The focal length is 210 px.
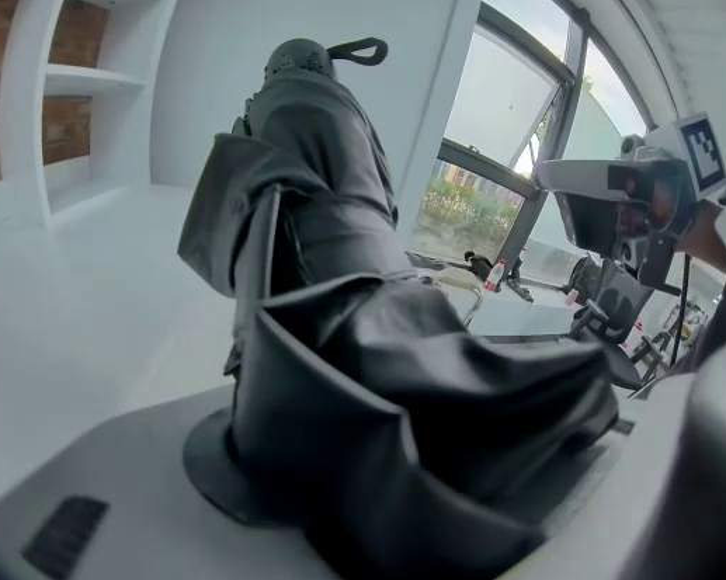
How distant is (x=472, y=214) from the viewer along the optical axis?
124.7cm

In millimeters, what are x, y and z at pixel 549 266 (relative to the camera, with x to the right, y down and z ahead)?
(1596, -168, 1466)

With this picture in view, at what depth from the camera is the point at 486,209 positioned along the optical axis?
1230 millimetres

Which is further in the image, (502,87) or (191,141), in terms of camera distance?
(502,87)

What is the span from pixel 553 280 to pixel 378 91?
6.829 ft

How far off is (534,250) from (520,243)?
23.3 centimetres

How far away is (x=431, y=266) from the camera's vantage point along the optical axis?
1237 mm

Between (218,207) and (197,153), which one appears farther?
(197,153)

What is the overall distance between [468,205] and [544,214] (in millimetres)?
623

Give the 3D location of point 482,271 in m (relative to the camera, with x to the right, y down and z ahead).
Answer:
(0.764, -0.106, 1.253)

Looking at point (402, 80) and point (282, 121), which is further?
point (402, 80)

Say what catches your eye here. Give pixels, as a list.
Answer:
- umbrella (334,259)

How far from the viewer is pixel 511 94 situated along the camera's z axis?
2.585 feet

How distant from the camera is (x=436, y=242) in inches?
52.66

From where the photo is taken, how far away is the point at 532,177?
107.4 centimetres

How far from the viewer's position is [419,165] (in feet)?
2.334

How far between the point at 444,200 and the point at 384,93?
77.0 centimetres

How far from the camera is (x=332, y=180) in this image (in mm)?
125
